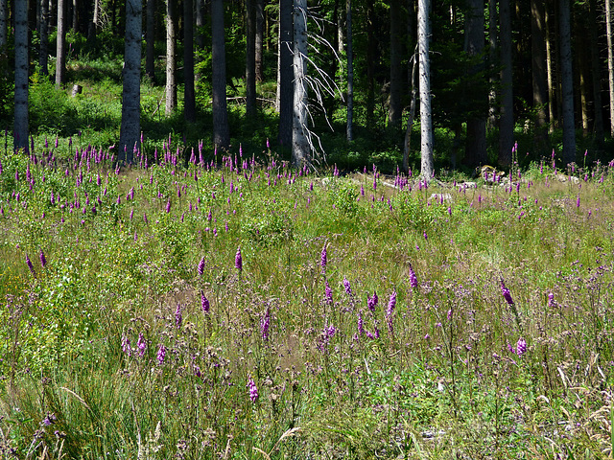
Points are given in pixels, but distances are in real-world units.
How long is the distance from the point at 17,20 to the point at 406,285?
2050 centimetres

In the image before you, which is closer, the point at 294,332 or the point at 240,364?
the point at 240,364

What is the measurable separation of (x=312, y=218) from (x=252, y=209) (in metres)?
1.01

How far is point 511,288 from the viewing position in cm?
877

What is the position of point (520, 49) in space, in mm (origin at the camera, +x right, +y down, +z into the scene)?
(14892, -12617, 67312)

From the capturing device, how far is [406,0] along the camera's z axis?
43.7m

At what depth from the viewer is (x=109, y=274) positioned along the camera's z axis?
27.2 feet

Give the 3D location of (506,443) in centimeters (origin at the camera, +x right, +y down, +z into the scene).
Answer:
(95, 102, 462)

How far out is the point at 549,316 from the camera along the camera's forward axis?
7.23 metres

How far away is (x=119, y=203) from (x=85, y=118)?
27.8 meters

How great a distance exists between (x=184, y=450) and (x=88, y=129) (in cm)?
3307

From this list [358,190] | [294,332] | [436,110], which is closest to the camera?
[294,332]

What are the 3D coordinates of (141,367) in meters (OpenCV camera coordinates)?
(-0.93, 0.77, 5.41)

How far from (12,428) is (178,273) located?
5168 mm

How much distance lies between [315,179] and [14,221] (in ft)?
30.5

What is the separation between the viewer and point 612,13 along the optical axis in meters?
47.4

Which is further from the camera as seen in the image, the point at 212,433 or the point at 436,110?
the point at 436,110

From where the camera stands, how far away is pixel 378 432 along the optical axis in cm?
463

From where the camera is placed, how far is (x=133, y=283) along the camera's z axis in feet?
27.9

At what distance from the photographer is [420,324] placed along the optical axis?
7145mm

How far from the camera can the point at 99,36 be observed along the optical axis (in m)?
75.7

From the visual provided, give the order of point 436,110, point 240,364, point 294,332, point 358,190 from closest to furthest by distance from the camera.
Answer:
point 240,364 → point 294,332 → point 358,190 → point 436,110

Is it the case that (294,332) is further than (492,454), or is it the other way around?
(294,332)
